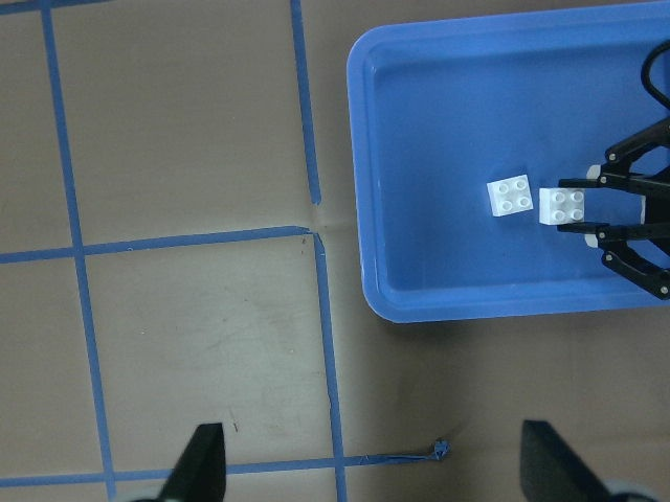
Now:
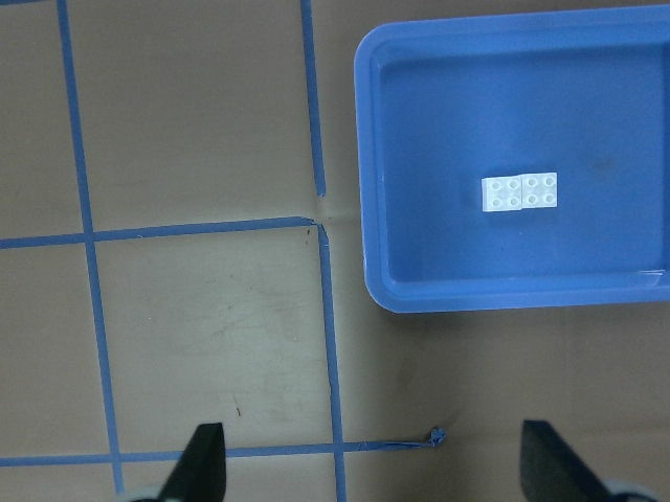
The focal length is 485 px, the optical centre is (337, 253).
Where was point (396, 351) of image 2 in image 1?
[396, 362]
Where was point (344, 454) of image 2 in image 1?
[346, 469]
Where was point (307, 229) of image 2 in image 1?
[302, 238]
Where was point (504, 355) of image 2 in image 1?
[508, 363]
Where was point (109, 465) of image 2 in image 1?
[103, 484]
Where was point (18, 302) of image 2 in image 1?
[7, 319]
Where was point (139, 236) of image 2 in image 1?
[130, 249]
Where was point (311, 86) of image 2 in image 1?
[303, 91]
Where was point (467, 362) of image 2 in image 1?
[470, 372]
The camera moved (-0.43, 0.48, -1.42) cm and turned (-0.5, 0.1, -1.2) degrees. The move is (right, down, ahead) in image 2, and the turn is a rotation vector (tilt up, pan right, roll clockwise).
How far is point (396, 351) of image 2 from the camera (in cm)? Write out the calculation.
In image 1: (396, 362)
Lens distortion: small
Without the rotation = (396, 362) rotated by (0.5, -0.1, 1.2) degrees = (393, 359)
Shift in y = 359 - 351 = 8 px, too small to triangulate
Depth by eye ≈ 49.7 cm
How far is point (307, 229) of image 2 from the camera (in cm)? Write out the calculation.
In image 1: (302, 238)
Lens distortion: small
Without the rotation = (302, 238) rotated by (0.5, -0.1, 1.2) degrees = (302, 233)
Shift in x = 302 - 307 = -5 px, too small to triangulate
Depth by eye ≈ 48.8 cm
